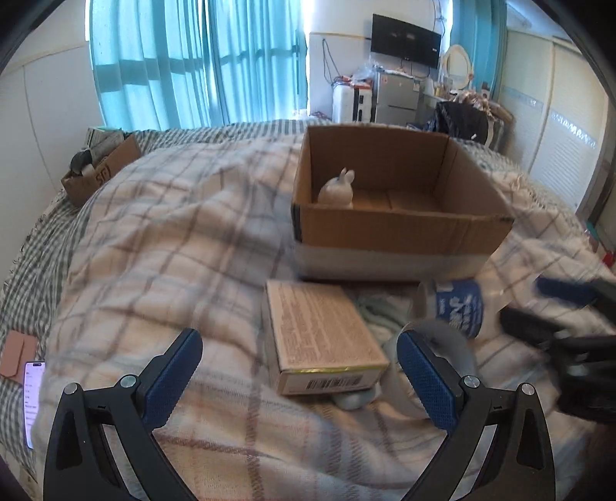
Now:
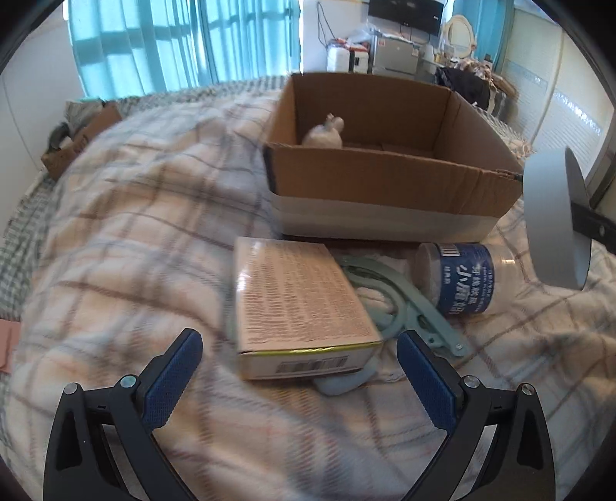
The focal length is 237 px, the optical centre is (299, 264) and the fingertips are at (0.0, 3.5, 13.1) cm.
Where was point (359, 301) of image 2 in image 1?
[369, 333]
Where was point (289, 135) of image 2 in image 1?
[307, 189]
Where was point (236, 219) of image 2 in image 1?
[262, 262]
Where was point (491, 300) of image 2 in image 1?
[481, 326]
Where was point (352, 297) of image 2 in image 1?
[364, 329]
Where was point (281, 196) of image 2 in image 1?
[303, 245]
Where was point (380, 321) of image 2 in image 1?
[387, 349]
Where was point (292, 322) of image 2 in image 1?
[319, 348]
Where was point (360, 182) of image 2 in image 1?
[370, 236]
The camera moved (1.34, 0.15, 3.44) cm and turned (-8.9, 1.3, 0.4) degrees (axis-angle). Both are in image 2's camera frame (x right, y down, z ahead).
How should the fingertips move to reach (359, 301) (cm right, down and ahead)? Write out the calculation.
Match in image 1: (369, 333)
Lens distortion: small
Without the rotation = (369, 333) rotated by (8.9, -1.3, -0.4) degrees = (361, 294)
Disparity in y = 294 - 301 = -7 px, too small to triangulate
Depth by eye ~ 14.2 cm
Right of the camera = (x - centre x) * depth / focal length = (359 - 299) * 14.2 / 237 = 3.6 cm
Down from the camera = (y - centre y) * depth / focal length = (301 - 264) * 14.2 / 237 = 2.2 cm
From the fingertips = (right, down, depth) - fingertips = (3.6, 2.2, 14.2) - (0.0, 3.5, 13.1) = (3.6, -1.3, 1.1) cm
Between the fingers? maybe
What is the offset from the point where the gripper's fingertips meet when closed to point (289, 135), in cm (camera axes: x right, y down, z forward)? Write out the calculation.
Match in image 1: (307, 189)
Lens distortion: too large to triangulate
Depth by eye ~ 21.6 cm
Right of the camera ~ -1.0 cm
Down from the camera ~ -13.1 cm
From the fingertips = (right, down, depth) - fingertips = (-1.0, -13.1, 21.6) - (0.0, 3.5, 13.1) = (-1.0, -16.6, 8.5) cm
Between the fingers? no
